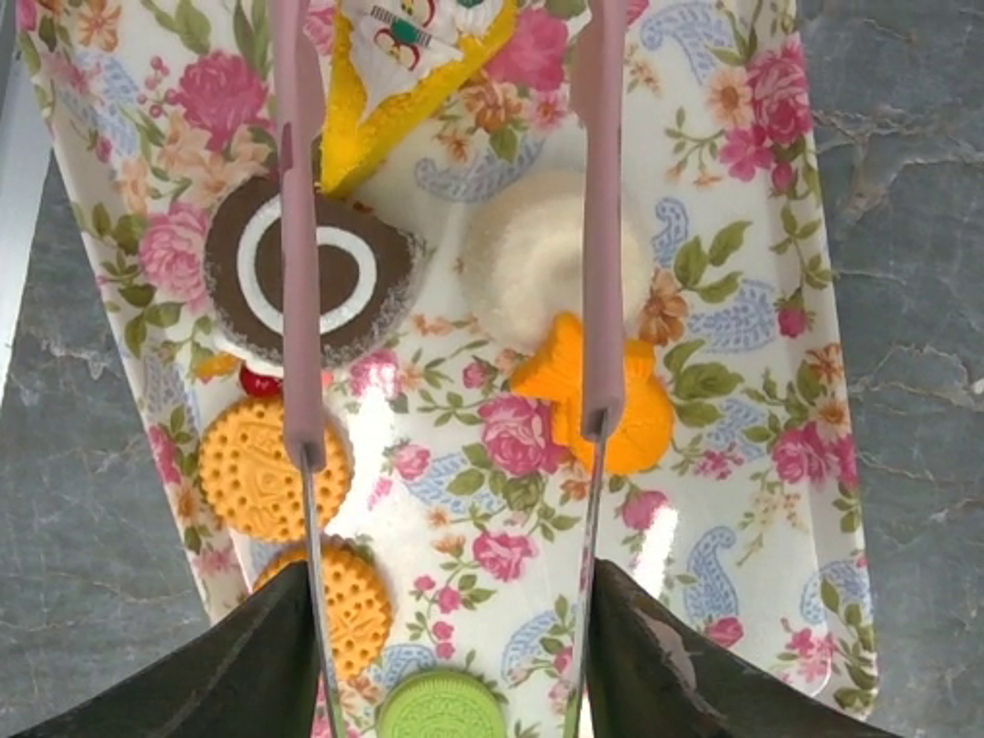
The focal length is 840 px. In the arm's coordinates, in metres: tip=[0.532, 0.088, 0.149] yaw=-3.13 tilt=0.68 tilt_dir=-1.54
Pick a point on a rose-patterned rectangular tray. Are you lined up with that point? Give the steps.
Rose-patterned rectangular tray: pixel (730, 525)
Spot straight below the gripper: (460, 446)
Offset right in the picture ≈ 0.090 m
Offset up in the picture ≈ -0.028 m
Picture right, in the arm's axes = (cos(yaw), sin(yaw)) = (cos(-3.13), sin(-3.13)) = (-1.000, -0.012)
Picture up, in the arm's axes = (-sin(yaw), cos(yaw)) = (0.012, -1.000)
Move = offset right · picture right + offset up · picture up = 0.090 · (-1.000, -0.012) + (-0.028) · (0.012, -1.000) = (-0.090, 0.027) m
Target = tip + move = (0.532, 0.088) + (-0.090, 0.027) = (0.442, 0.115) m
Distance to move = √((-0.090)² + 0.027²) = 0.094 m
Lined up (within 0.02 m)? 0.094 ≥ 0.02, so no
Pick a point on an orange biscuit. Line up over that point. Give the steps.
Orange biscuit: pixel (245, 470)
Spot straight below the gripper: (460, 446)
Offset right in the picture ≈ -0.068 m
Offset up in the picture ≈ -0.005 m
Picture right, in the arm's axes = (cos(yaw), sin(yaw)) = (cos(-3.13), sin(-3.13)) = (-1.000, -0.012)
Picture up, in the arm's axes = (-sin(yaw), cos(yaw)) = (0.012, -1.000)
Move = offset right · picture right + offset up · picture up = -0.068 · (-1.000, -0.012) + (-0.005) · (0.012, -1.000) = (0.068, 0.006) m
Target = tip + move = (0.532, 0.088) + (0.068, 0.006) = (0.600, 0.094) m
Distance to move = √(0.068² + 0.006²) = 0.068 m
Lined up already (within 0.02 m)? 0.068 ≥ 0.02, so no
